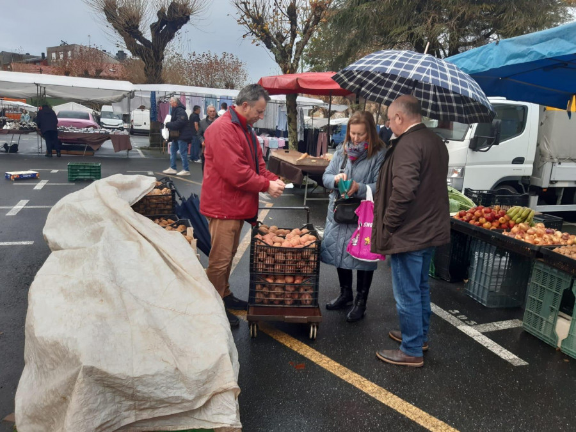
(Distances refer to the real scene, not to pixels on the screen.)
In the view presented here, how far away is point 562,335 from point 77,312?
3803mm

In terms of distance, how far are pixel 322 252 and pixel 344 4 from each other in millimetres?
14389

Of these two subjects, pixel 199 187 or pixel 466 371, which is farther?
pixel 199 187

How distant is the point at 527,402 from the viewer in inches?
121

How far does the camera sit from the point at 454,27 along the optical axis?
14.6 metres

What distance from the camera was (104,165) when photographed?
1423 centimetres

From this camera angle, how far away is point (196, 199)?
489 centimetres

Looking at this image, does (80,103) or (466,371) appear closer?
(466,371)

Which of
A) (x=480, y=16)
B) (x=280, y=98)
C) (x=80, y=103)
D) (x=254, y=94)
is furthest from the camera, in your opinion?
(x=80, y=103)

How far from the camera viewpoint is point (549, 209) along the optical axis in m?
8.58

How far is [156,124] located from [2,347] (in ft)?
60.8

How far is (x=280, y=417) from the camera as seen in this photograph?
9.14 feet

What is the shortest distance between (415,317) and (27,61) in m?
80.6

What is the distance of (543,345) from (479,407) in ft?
4.37

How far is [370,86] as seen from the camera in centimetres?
418

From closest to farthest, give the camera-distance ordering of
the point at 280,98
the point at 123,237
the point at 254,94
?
the point at 123,237, the point at 254,94, the point at 280,98

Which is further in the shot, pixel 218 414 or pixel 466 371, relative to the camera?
pixel 466 371

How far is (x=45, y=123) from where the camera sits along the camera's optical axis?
14641 millimetres

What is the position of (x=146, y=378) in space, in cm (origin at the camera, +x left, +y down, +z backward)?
(69, 80, -213)

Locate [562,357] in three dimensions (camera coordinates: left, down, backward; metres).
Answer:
(-2.33, 1.20, -3.70)

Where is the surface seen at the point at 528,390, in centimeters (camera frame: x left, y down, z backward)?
(-178, 129, -321)

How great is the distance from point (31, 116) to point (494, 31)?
105 feet

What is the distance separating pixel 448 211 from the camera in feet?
10.5
